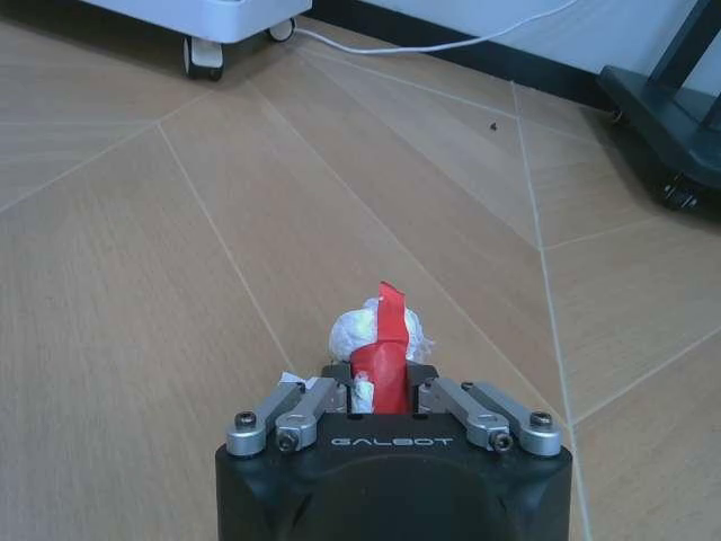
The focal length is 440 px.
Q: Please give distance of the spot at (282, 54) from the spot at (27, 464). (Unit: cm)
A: approx. 65.6 centimetres
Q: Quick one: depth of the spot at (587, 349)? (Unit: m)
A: approx. 0.342 metres
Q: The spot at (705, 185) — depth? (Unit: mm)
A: approx. 501 millimetres
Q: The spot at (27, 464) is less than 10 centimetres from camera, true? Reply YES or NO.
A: NO
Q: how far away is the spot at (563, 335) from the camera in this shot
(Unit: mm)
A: approx. 348 millimetres
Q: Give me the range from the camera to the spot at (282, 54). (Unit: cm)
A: approx. 68.9 centimetres
